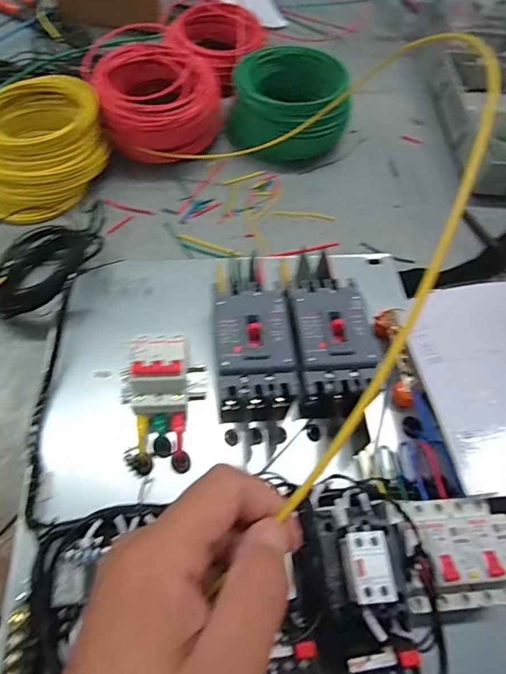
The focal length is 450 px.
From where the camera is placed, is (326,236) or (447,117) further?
(447,117)

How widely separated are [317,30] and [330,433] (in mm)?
854

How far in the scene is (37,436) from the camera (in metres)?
0.446

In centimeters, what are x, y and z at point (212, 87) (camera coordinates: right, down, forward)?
(-6.2, -37.6, 64.4)

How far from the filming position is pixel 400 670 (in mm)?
309

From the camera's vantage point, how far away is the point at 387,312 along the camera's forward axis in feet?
1.718

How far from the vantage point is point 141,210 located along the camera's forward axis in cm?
61.9

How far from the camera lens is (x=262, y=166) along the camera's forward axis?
0.682 metres

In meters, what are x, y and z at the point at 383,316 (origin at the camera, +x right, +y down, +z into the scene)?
(0.147, -0.025, 0.523)

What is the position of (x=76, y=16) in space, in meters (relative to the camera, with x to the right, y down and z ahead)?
(-0.343, -0.623, 0.802)

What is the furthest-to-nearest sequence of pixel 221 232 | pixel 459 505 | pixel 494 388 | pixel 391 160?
pixel 391 160
pixel 221 232
pixel 494 388
pixel 459 505

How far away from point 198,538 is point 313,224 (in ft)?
1.742

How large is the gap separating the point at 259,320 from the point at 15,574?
1.008 feet

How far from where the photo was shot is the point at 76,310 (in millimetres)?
517

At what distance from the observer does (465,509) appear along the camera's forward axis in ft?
1.365

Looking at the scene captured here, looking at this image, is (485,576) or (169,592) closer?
(169,592)

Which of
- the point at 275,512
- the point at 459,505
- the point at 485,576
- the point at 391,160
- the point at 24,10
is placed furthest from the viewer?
the point at 24,10

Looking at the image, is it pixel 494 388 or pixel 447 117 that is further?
pixel 447 117

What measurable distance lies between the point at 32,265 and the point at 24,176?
0.394 ft

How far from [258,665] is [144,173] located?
63.4 cm

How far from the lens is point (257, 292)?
1.629 ft

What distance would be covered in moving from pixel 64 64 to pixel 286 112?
0.427 m

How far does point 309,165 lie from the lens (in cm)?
69.9
